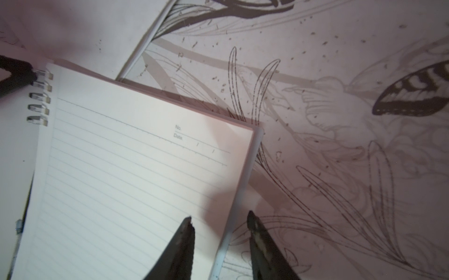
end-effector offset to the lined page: Left by 6.1 centimetres, up by 1.9 centimetres, forward by 3.5 centimetres.
